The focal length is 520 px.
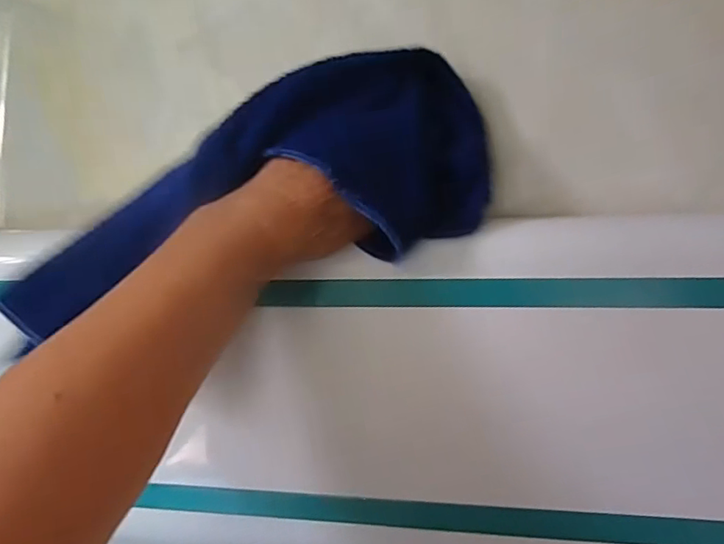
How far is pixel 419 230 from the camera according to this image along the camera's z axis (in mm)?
266

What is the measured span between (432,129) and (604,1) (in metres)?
0.132

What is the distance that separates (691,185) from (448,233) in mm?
153

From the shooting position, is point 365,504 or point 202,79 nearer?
point 365,504

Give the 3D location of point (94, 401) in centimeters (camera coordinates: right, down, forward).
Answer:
(-9.0, 4.4, 17.7)

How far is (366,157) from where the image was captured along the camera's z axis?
26.5 centimetres

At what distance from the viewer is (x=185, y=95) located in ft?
1.170

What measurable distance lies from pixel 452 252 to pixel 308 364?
0.099m

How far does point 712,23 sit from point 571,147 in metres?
0.100

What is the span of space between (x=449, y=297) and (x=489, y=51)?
15.3 centimetres

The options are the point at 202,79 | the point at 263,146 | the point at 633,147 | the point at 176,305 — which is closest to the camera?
the point at 176,305

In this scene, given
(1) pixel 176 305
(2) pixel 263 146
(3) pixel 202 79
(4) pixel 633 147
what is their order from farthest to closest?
(3) pixel 202 79 → (4) pixel 633 147 → (2) pixel 263 146 → (1) pixel 176 305

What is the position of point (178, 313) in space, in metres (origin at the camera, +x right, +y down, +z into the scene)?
(-0.071, 0.016, 0.202)

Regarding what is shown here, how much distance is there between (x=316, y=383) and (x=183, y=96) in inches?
8.52

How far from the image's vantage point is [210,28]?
1.161 feet

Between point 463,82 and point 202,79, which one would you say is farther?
point 202,79

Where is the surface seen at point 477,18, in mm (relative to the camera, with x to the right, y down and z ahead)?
(70, -153, 314)

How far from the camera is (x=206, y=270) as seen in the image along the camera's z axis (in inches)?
8.46

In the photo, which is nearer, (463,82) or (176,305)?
(176,305)

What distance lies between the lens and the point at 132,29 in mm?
371

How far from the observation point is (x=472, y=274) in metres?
0.264

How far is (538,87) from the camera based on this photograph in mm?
300

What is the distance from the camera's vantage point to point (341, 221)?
0.838 feet
